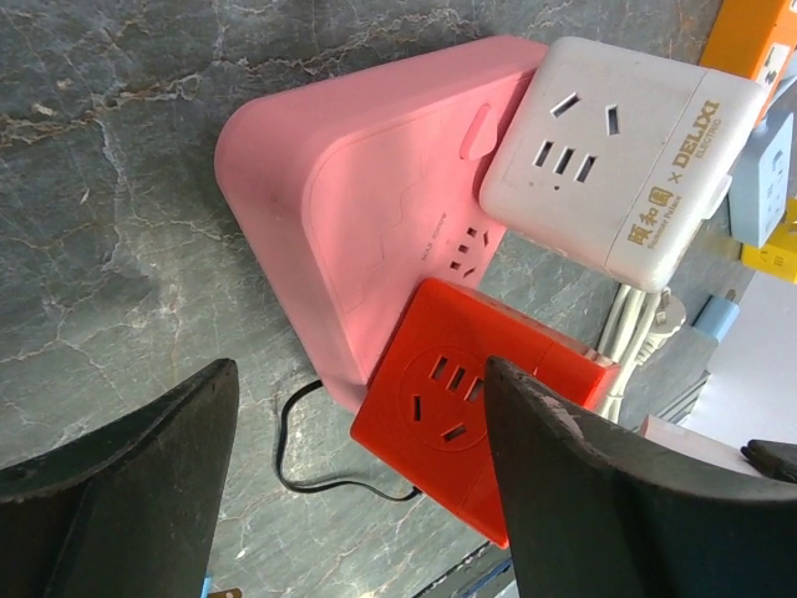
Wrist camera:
The white plug at <604, 183> has a width of 59 millimeters.
The camera is separated from the white plug at <604, 183> by 144 millimeters.
